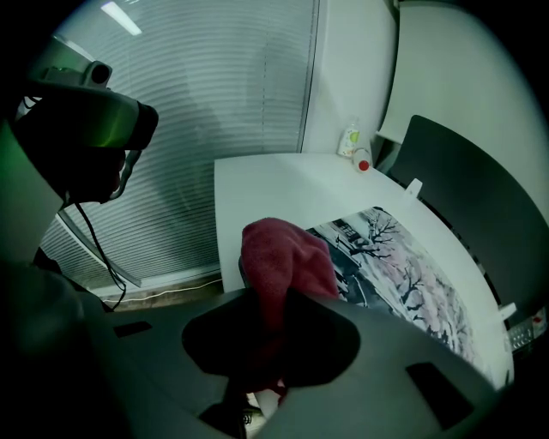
Depth comparison between the point at (235,181) and the point at (169,144): which is farther? Answer in JSON.
Answer:
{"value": "point at (169,144)"}
Which is farther from the spot the photo was taken from, the point at (166,160) or the point at (304,117)? Answer in JSON.
Answer:
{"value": "point at (304,117)"}
Ranking the point at (241,141) and the point at (236,188) by distance from the camera, which comes out farther? Answer in JSON.
Answer:
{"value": "point at (241,141)"}
